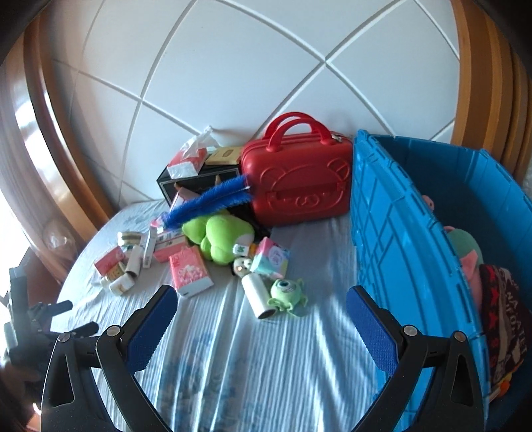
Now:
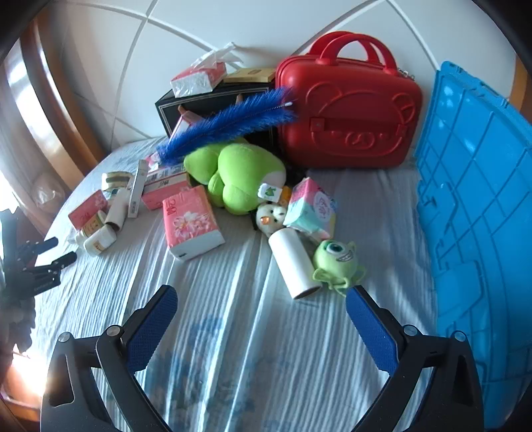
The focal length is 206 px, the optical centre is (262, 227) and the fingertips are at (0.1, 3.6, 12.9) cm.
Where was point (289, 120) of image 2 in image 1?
[249, 199]
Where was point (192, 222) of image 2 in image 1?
[190, 271]
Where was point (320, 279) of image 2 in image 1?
[272, 304]
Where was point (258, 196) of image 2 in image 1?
[233, 253]
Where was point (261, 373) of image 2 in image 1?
[239, 369]
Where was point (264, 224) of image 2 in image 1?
[238, 271]
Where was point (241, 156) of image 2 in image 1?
[219, 225]
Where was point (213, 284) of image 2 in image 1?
[207, 312]
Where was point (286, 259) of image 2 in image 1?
[252, 293]
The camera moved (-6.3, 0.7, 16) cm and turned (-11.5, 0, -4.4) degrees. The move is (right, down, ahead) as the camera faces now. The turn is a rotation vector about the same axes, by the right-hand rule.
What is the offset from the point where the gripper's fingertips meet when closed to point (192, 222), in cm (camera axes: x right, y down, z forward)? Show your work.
Same point in image 1: (190, 271)
Lens distortion: small
Without the rotation = (190, 271) rotated by (11.5, 0, 4.4) degrees = (190, 224)
Shift in x = 190 − 192 = -2 px, too small to triangulate
Depth by eye ≈ 31.8 cm
Right of the camera ≈ -11.3 cm
Down from the camera ≈ -0.8 cm
Offset = (right, down, depth) − fingertips = (-11.3, -0.8, 31.8) − (0.1, 3.6, 12.9) = (-11.4, -4.4, 18.9) cm
Between the fingers? no
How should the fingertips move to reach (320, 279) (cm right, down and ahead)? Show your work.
Same point in image 1: (272, 304)
Lens distortion: small
Without the rotation = (272, 304) rotated by (11.5, 0, 4.4) degrees = (267, 260)
Shift in x = 267 − 320 = -53 px
Pixels from centre = 267 − 262 = 5 px
Depth = (focal length × move right − pixels from centre × move ahead) ÷ shift = (206 × (-6.3) − 5 × 16) ÷ (-53) = (-1297.8 − 80) ÷ (-53) = -1377.8 ÷ (-53) = 26.0 cm
Right of the camera ≈ 7.7 cm
Down from the camera ≈ 6.9 cm
Offset = (right, down, depth) − fingertips = (7.7, 6.9, 26.0) − (0.1, 3.6, 12.9) = (7.6, 3.3, 13.1) cm
Between the fingers? no
